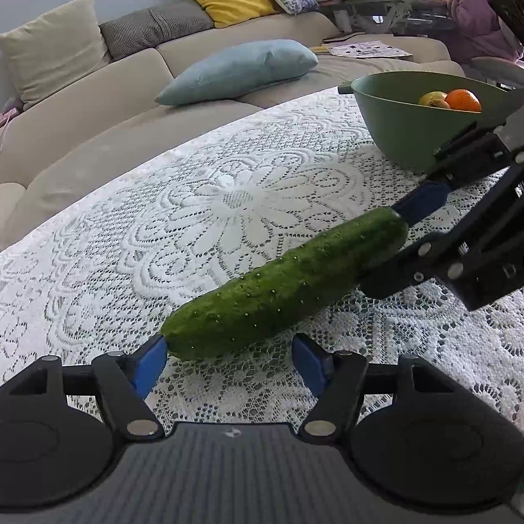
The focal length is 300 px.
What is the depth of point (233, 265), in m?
0.233
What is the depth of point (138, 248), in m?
0.290
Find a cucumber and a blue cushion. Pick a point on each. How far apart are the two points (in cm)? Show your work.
Cucumber: at (250, 309), depth: about 14.5 cm
Blue cushion: at (236, 71), depth: about 67.0 cm
Difference in the image plane: about 53.3 cm
Depth difference = 67.0 - 14.5 = 52.5 cm
Distance = sqrt(difference in the image plane^2 + depth difference^2) = sqrt(53.3^2 + 52.5^2) = 74.8 cm
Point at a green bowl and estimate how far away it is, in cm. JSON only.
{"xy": [407, 131], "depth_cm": 20.5}
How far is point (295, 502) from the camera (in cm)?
3.9
